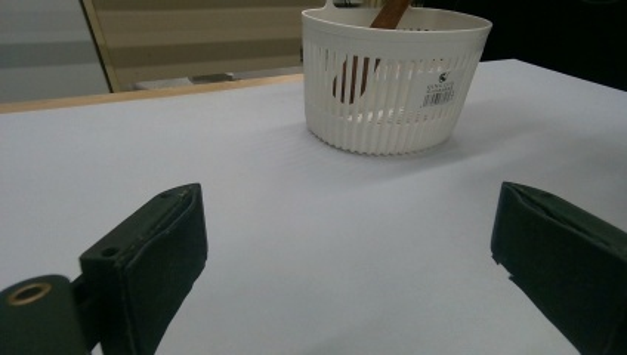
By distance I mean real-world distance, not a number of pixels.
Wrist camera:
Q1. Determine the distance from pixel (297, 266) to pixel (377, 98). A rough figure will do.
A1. 14 centimetres

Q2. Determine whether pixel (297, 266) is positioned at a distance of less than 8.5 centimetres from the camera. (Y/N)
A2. N

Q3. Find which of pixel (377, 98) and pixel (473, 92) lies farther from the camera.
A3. pixel (473, 92)

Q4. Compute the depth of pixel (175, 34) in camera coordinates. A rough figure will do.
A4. 124 centimetres

